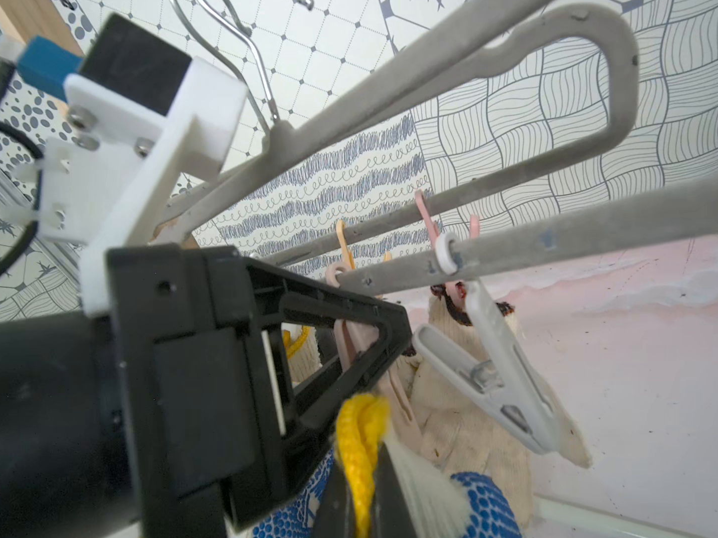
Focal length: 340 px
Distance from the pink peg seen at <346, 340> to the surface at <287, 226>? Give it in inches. 20.2
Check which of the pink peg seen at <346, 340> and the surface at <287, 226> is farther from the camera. surface at <287, 226>
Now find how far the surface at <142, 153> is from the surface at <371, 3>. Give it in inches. 17.2
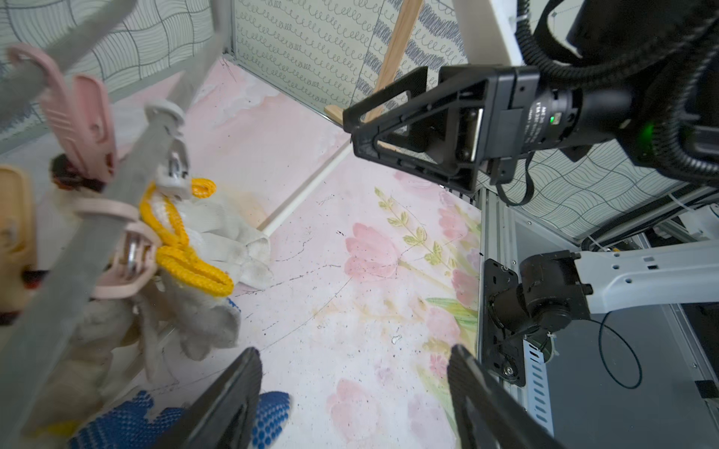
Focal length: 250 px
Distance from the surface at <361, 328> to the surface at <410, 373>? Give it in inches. 3.5
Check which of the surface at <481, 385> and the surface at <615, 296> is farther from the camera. surface at <615, 296>
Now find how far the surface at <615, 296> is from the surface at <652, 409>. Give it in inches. 13.4
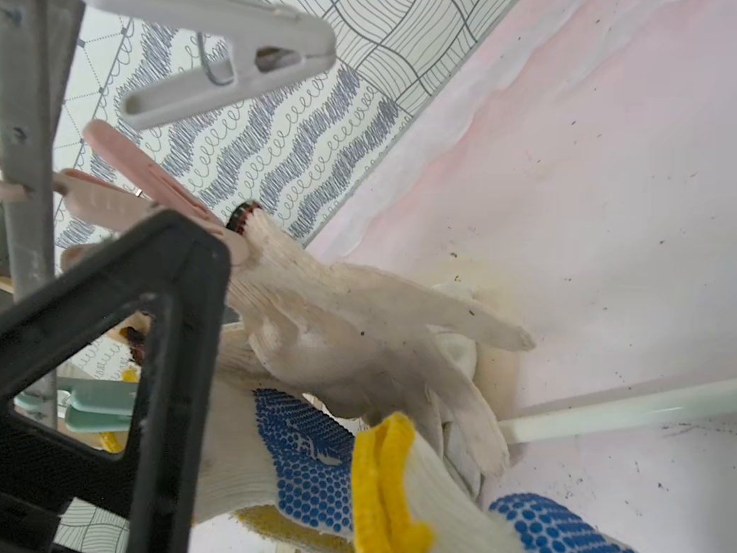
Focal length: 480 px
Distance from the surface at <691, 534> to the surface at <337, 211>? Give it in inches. 19.4
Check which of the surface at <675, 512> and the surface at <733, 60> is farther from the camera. surface at <733, 60>
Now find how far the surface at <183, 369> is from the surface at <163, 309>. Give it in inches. 0.4
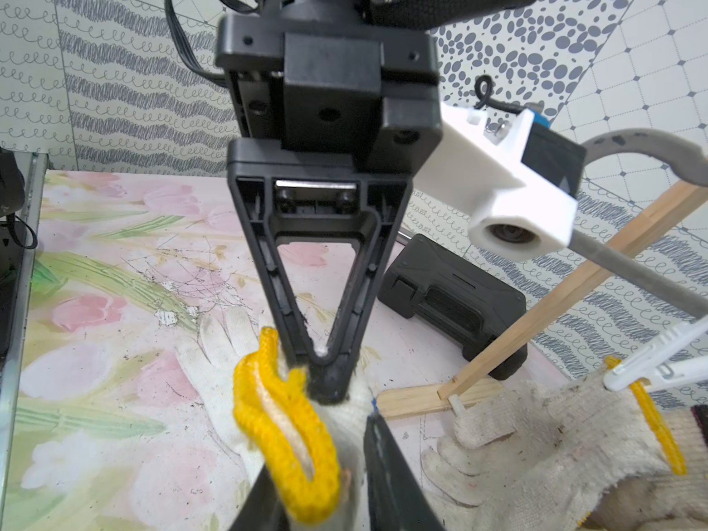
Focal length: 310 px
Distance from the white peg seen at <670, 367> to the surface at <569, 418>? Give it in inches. 2.8
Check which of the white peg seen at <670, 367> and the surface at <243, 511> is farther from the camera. white peg seen at <670, 367>
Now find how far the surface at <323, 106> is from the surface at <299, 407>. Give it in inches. 3.1
